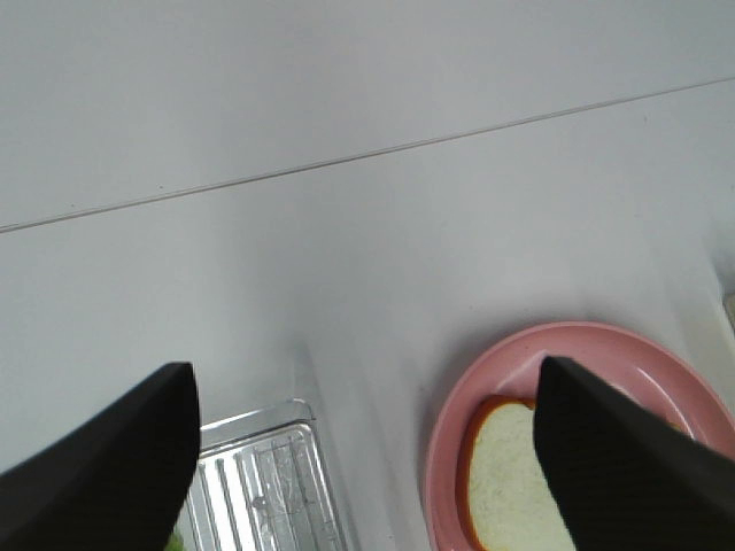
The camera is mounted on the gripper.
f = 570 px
How far does the TCP still need to travel forward to reach the level of the plate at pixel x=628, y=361? (Unit: inches)
=> around 6.8 inches
Relative to the hand, does the plate fall on the left or right?
=> right
